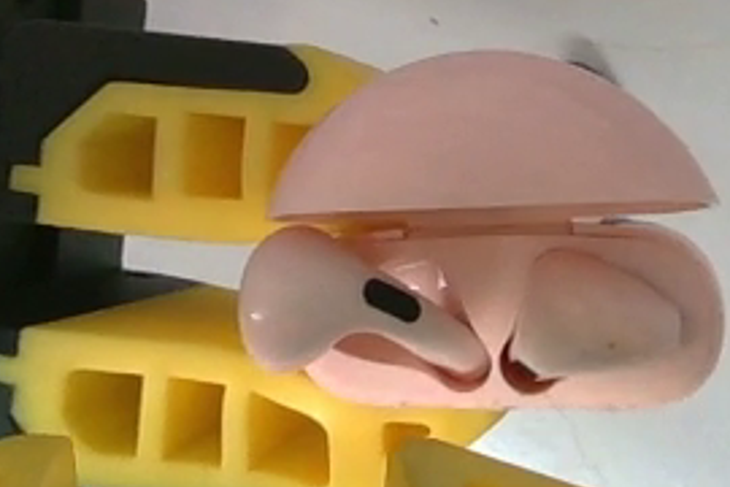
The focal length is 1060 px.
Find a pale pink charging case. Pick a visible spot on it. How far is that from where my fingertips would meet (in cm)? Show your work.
Where the fingertips would meet: pixel (231, 486), depth ≈ 9.4 cm
Pale pink charging case: pixel (477, 179), depth ≈ 10.6 cm
Ahead = object depth − fingertip depth = 10.6 − 9.4 = 1.2 cm
Right of the fingertips ≈ 2.5 cm
Down from the fingertips ≈ -2.6 cm
Straight-line distance = √(ahead² + right² + down²) = √(1.2² + 2.5² + (-2.6)²) = 3.8 cm
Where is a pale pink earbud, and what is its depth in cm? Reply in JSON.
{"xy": [309, 296], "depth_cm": 10.8}
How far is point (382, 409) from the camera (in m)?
0.128
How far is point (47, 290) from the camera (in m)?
0.153
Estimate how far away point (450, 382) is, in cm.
11.3
